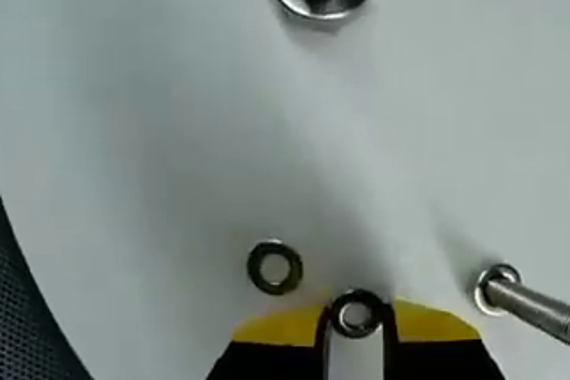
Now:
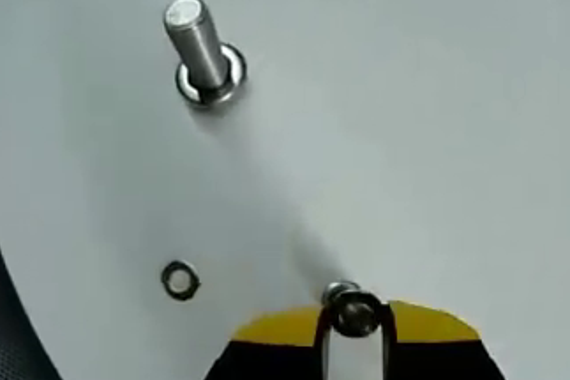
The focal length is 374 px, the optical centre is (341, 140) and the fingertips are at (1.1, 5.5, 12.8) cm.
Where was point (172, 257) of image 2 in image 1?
[259, 237]
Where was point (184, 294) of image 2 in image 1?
[282, 286]
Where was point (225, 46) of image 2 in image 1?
out of view
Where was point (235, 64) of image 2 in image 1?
out of view
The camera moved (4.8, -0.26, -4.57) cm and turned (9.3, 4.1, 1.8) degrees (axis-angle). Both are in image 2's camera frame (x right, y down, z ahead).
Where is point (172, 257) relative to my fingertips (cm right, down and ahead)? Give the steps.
In image 1: (259, 237)
Lens distortion: too large to triangulate
Estimated depth ≈ 16.2 cm
Right of the camera ≈ -8.2 cm
Down from the camera ≈ 5.7 cm
From the fingertips = (right, down, depth) − fingertips = (-8.2, 5.7, 16.2) − (1.1, 5.5, 12.8) = (-9.3, 0.2, 3.4) cm
Between the fingers? no
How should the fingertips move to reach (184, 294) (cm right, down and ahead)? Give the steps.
In image 1: (282, 286)
Lens distortion: too large to triangulate
Estimated depth ≈ 15.7 cm
Right of the camera ≈ -7.5 cm
Down from the camera ≈ 7.4 cm
From the fingertips = (right, down, depth) − fingertips = (-7.5, 7.4, 15.7) − (1.1, 5.5, 12.8) = (-8.6, 1.9, 2.9) cm
Between the fingers? no
